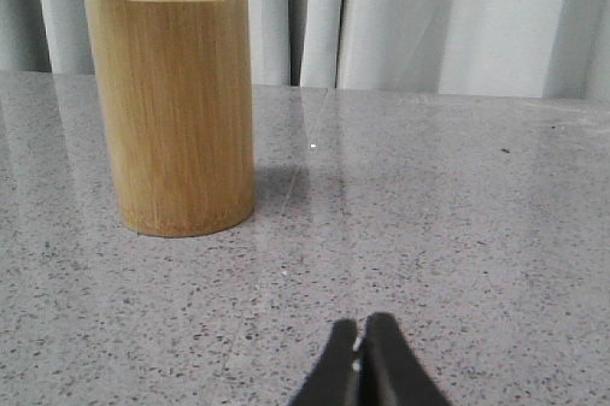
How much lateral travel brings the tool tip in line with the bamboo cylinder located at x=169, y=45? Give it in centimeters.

Roughly 9.8 centimeters to the left.

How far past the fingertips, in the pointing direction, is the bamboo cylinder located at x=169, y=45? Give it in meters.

Roughly 0.199 meters.

